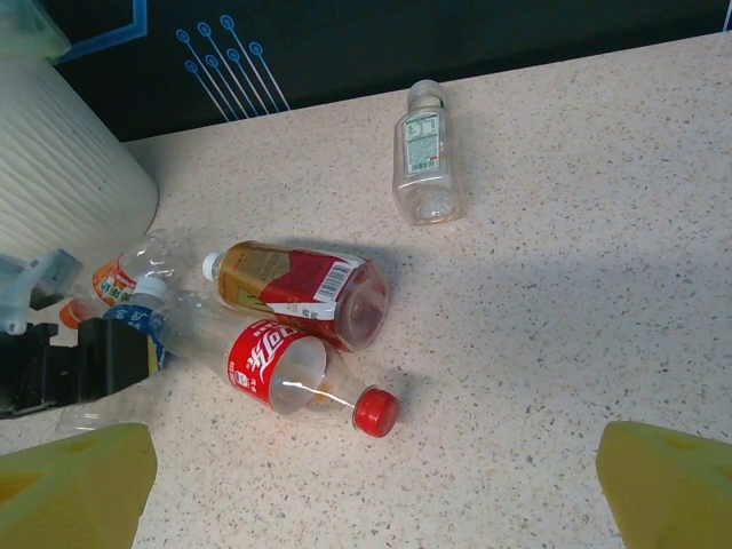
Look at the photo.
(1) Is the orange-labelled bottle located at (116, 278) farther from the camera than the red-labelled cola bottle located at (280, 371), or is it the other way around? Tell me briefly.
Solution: The orange-labelled bottle is further.
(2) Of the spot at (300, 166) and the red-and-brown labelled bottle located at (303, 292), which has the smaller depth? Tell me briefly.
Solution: It's the red-and-brown labelled bottle located at (303, 292).
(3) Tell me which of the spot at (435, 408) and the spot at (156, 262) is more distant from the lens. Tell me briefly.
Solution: It would be the spot at (156, 262).
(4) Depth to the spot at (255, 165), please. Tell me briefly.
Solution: That's 57.1 cm.
